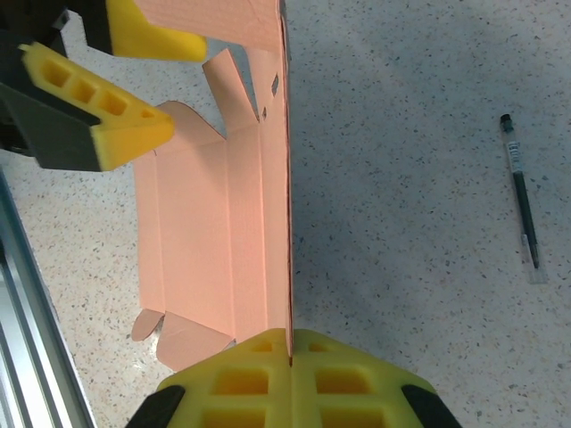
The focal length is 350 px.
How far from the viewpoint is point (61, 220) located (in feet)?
1.27

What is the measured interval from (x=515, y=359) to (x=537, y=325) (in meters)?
0.03

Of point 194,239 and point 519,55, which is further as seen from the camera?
point 519,55

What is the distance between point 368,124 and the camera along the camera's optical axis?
13.00 inches

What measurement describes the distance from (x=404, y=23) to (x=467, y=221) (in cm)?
20.9

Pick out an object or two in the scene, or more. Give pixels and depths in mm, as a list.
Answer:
- speckled table (419, 134): 316 mm
- paper box (205, 241): 263 mm
- thin dark pen (522, 196): 278 mm

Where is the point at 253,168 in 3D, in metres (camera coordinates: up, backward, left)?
(0.030, -0.215, 0.020)

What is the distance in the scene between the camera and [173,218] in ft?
0.94

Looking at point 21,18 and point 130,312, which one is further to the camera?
point 130,312

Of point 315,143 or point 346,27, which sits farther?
point 346,27

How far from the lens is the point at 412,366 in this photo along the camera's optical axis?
0.27m

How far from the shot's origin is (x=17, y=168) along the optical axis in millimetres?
421

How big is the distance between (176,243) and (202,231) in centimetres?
3.7

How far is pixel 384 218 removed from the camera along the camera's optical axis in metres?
0.31

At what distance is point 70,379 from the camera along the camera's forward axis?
339 millimetres

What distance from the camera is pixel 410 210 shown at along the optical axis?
0.30m

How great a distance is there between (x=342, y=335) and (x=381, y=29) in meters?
0.30

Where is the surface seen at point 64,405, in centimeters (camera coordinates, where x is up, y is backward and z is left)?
(-18.1, -33.3, 21.4)
